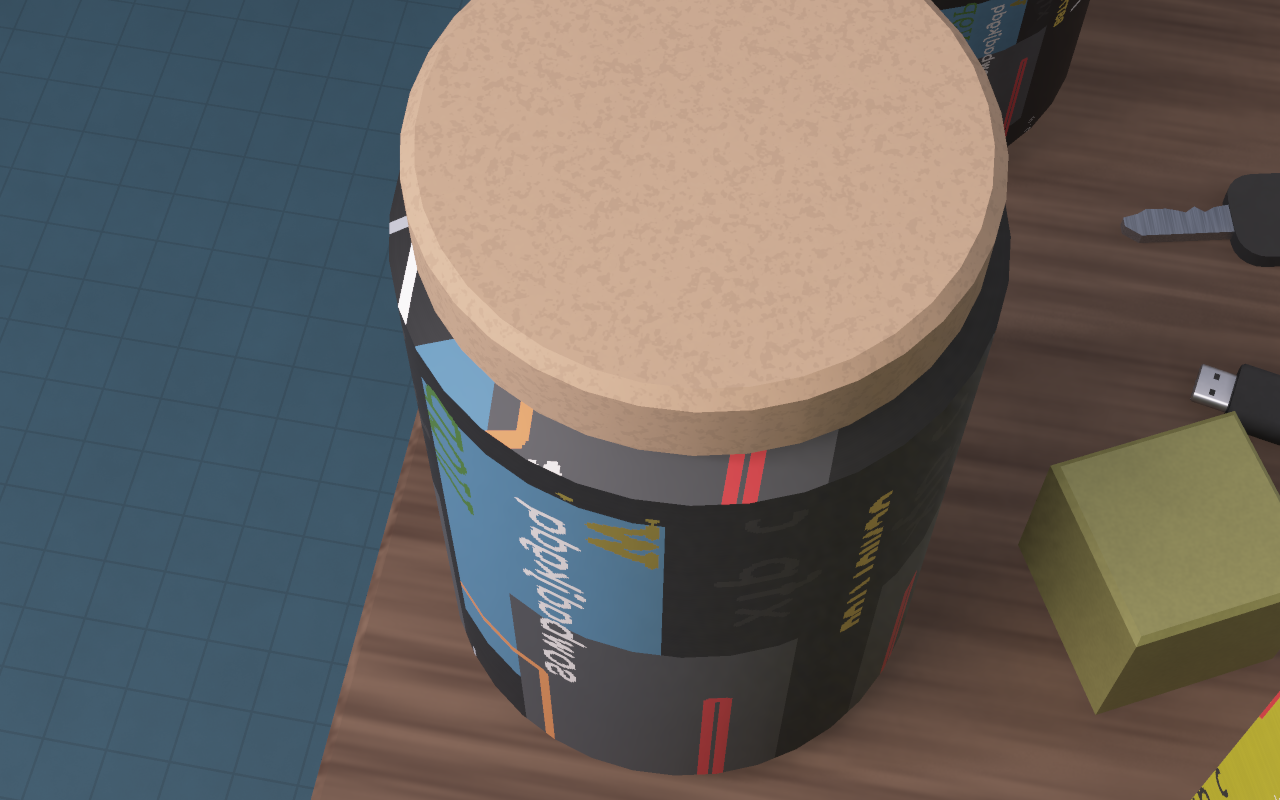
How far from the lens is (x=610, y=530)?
0.253 metres

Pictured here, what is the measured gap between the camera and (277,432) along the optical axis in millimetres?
1070

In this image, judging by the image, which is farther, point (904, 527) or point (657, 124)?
point (904, 527)

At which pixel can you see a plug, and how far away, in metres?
[1243, 397], 0.370 metres

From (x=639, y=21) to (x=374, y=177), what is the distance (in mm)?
914

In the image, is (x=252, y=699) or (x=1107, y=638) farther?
(x=252, y=699)

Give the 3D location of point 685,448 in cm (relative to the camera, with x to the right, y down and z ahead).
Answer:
(0.5, 0.6, 23.7)

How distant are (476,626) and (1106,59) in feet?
0.618

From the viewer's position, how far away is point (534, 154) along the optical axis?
24.3 cm

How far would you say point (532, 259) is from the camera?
9.30 inches

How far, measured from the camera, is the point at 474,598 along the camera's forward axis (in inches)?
12.36

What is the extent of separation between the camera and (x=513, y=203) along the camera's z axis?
0.240 metres

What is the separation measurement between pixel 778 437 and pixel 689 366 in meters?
0.015

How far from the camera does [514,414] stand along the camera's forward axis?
24.5cm

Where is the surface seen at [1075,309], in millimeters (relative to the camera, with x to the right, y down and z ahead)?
(85, -18, 387)

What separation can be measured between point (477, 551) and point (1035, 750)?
0.372 ft

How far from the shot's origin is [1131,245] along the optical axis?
0.394m

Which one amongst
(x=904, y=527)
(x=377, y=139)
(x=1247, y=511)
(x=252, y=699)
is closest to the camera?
(x=904, y=527)
